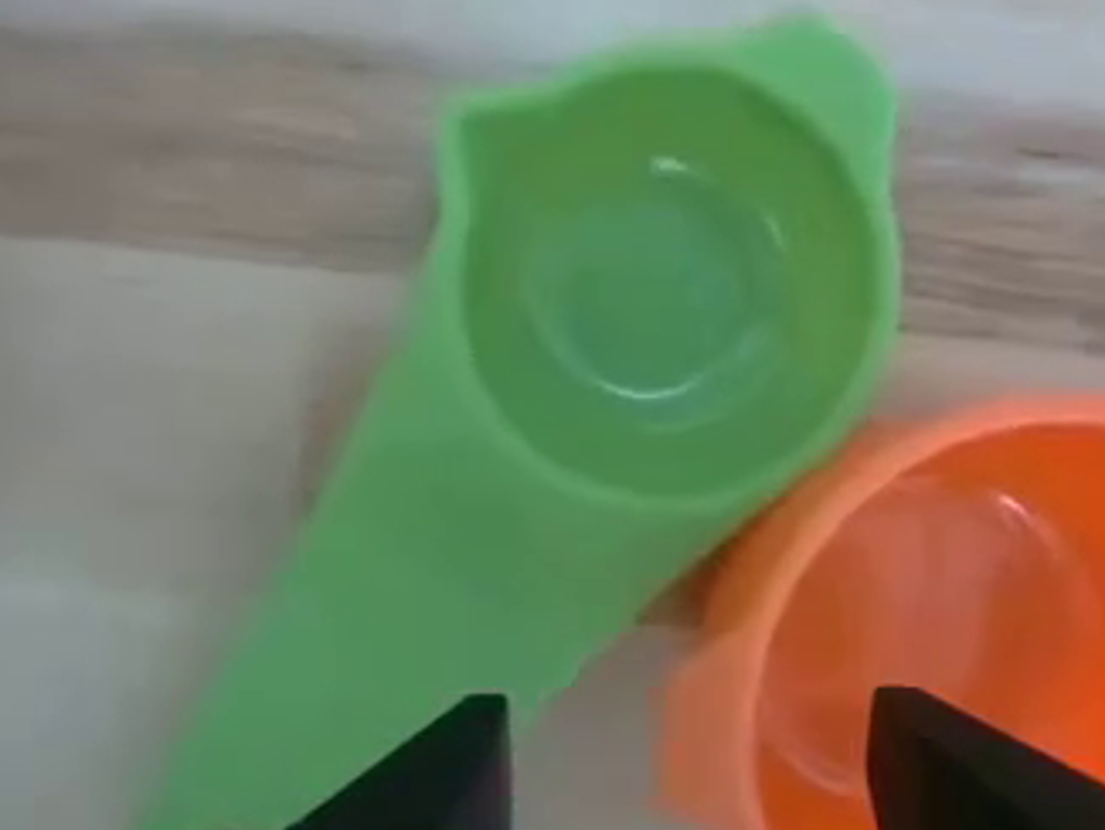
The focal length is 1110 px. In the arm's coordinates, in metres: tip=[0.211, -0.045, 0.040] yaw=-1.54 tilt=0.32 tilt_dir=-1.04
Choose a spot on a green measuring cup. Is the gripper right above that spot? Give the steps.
Green measuring cup: pixel (634, 369)
Going straight down, the gripper lands at: (569, 627)
Error right in the image ≈ 0.010 m
Error up in the image ≈ 0.035 m
Image right, in the arm's axes = (cos(yaw), sin(yaw)) = (cos(-1.54), sin(-1.54)) = (0.031, -1.000)
Image up, in the arm's axes = (-sin(yaw), cos(yaw)) = (1.000, 0.031)
Move = error right × image right + error up × image up = 0.010 × (0.031, -1.000) + 0.035 × (1.000, 0.031) = (0.035, -0.009) m
New position = tip + move = (0.211, -0.045) + (0.035, -0.009) = (0.246, -0.054) m
Distance to move = √(0.035² + (-0.009)²) = 0.036 m
Lined up (within 0.02 m)? 0.036 ≥ 0.02, so no
